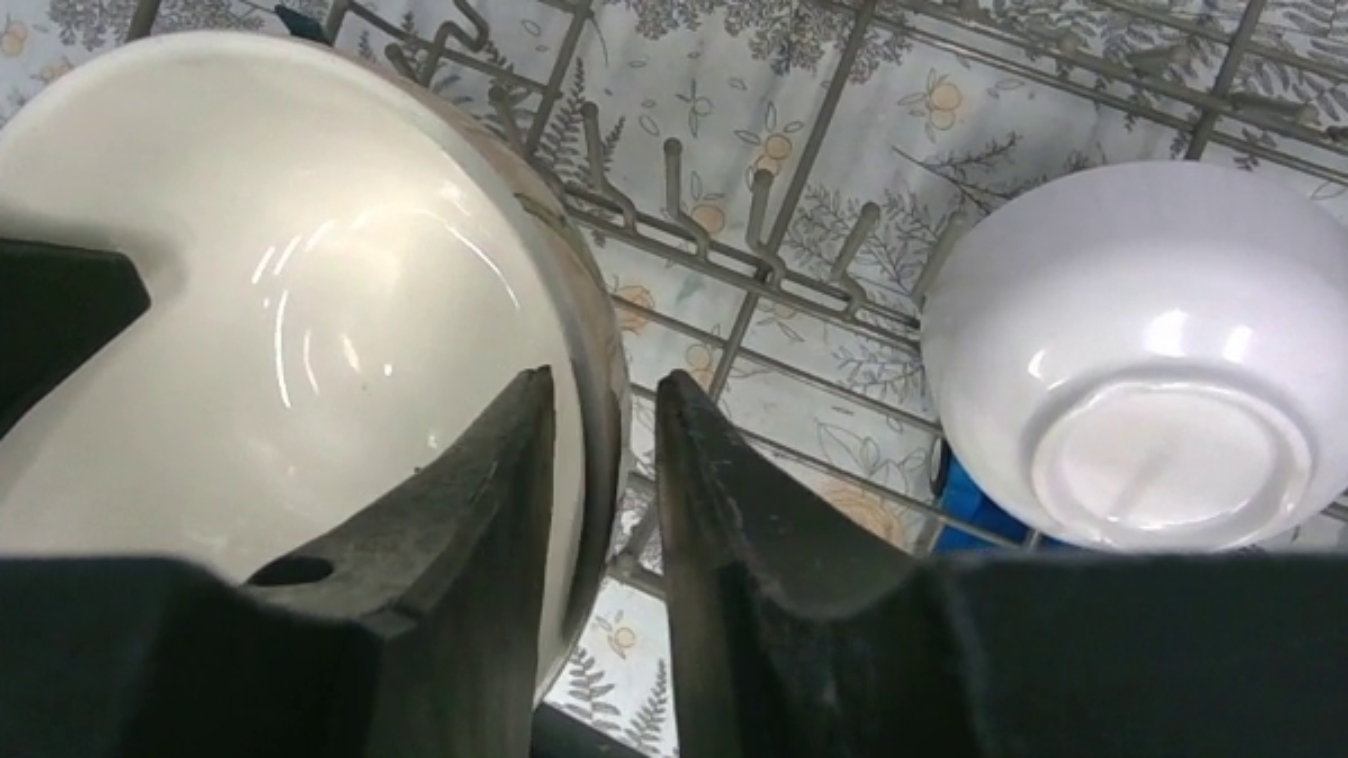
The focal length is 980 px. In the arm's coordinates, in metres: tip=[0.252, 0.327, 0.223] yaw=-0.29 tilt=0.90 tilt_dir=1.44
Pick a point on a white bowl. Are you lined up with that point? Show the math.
White bowl: at (1157, 363)
Going straight down, the gripper lands at: (602, 391)
Error right in the picture ≈ 0.106 m
Error up in the picture ≈ -0.003 m
Picture right, in the arm's axes = (cos(yaw), sin(yaw)) = (cos(-0.29), sin(-0.29)) = (0.958, -0.286)
Picture up, in the arm's axes = (-sin(yaw), cos(yaw)) = (0.286, 0.958)
Move = error right · picture right + error up · picture up = 0.106 · (0.958, -0.286) + (-0.003) · (0.286, 0.958) = (0.101, -0.033) m
Target = tip + move = (0.252, 0.327) + (0.101, -0.033) = (0.353, 0.294) m
Length of the move = √(0.101² + (-0.033)²) = 0.106 m
Lined up (within 0.02 m)? 0.106 ≥ 0.02, so no
